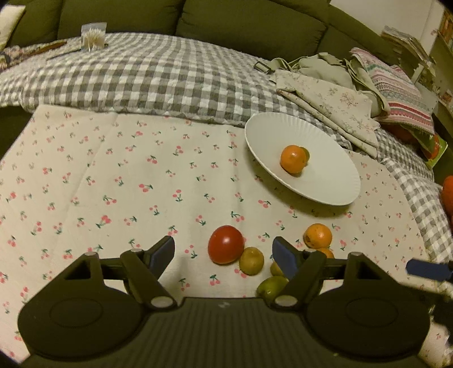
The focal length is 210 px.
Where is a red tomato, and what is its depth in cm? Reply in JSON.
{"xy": [225, 245], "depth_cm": 18.8}
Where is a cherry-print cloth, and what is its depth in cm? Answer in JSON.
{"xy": [107, 184], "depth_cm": 22.9}
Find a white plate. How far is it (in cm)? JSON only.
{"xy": [329, 179], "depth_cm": 32.5}
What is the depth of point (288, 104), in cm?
39.3
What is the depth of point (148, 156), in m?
0.271
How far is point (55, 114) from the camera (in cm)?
27.3
